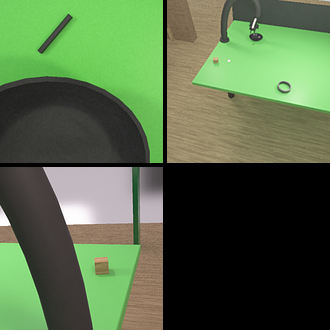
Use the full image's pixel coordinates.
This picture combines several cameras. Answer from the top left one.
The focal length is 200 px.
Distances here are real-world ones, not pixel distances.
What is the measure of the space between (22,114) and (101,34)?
79 millimetres

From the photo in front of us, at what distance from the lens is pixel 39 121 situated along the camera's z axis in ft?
0.505

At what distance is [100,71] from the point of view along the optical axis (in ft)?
0.488

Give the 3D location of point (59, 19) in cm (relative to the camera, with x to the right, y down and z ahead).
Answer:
(-1.4, -4.2, 13.9)

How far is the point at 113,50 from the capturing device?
0.474ft

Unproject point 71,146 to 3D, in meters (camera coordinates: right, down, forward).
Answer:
(-0.007, 0.050, 0.160)

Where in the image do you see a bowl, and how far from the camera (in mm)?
(41, 151), 161 mm

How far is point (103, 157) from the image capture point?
0.531 feet

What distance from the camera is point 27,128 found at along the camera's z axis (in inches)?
6.11

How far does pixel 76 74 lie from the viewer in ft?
0.489

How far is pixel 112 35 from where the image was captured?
142 millimetres

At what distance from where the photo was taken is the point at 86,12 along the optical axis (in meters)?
0.137
